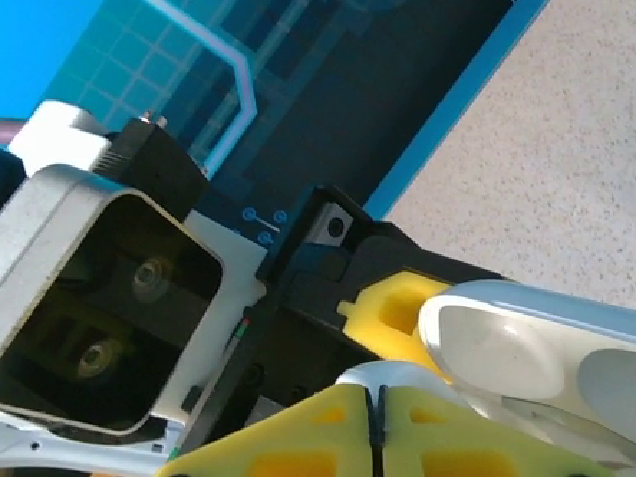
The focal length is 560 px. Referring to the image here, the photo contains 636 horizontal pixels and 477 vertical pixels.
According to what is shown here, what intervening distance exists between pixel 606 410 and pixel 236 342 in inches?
3.75

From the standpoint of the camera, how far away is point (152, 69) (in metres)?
0.650

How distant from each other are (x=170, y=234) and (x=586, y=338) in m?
0.079

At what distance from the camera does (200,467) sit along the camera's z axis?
0.221ft

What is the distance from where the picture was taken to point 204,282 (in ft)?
0.425

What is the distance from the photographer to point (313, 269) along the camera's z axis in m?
0.145

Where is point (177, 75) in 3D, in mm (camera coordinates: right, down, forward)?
(-163, -190, 661)

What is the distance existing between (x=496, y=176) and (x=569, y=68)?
14.6 cm

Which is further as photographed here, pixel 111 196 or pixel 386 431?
pixel 111 196

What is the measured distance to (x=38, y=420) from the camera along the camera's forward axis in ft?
0.359

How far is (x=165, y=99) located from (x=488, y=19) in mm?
444

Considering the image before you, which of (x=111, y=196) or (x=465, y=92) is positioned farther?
(x=465, y=92)

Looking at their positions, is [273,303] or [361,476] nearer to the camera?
[361,476]

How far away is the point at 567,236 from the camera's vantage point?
1.653 feet

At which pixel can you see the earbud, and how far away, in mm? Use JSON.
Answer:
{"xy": [389, 375], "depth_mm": 93}

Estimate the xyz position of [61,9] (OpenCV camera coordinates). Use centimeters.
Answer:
(-26.8, -24.0, 59.7)

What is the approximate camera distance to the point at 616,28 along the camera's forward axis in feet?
1.856

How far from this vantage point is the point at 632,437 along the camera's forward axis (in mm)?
82
